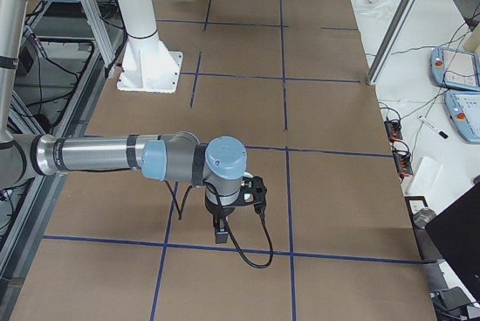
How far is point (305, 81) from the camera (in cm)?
146.0
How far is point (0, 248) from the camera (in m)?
1.755
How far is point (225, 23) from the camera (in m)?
1.716
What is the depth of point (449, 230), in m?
0.901
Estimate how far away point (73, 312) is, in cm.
91.4
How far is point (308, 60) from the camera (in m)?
1.553
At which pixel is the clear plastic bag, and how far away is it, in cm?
(373, 4), 195.2 cm
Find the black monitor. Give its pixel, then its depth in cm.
(472, 232), 82.1 cm
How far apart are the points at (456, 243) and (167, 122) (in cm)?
104.6
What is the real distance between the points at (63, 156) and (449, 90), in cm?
169.8
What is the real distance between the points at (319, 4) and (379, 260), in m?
1.444
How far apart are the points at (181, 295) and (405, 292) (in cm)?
65.4
